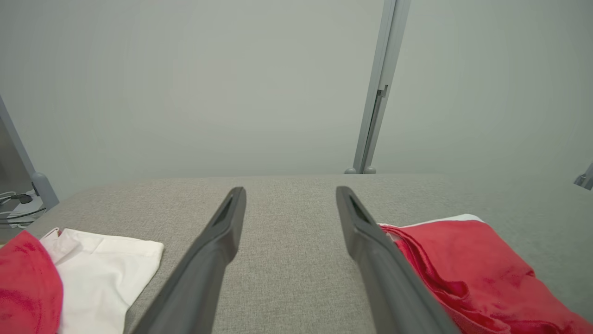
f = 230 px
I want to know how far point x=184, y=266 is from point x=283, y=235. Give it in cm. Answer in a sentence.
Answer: The distance separating point x=184, y=266 and point x=283, y=235 is roughly 21.3 cm.
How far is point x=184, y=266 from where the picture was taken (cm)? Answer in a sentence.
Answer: Measured from the camera, point x=184, y=266 is 6.5 cm away.
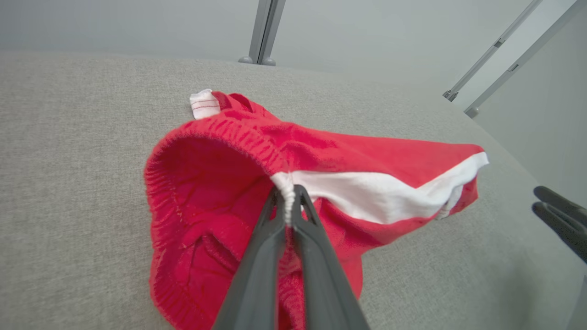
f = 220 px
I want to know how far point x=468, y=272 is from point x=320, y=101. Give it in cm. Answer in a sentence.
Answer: The distance separating point x=468, y=272 and point x=320, y=101 is roughly 25.5 cm.
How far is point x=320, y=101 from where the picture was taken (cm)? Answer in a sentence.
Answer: Measured from the camera, point x=320, y=101 is 31.0 cm away.
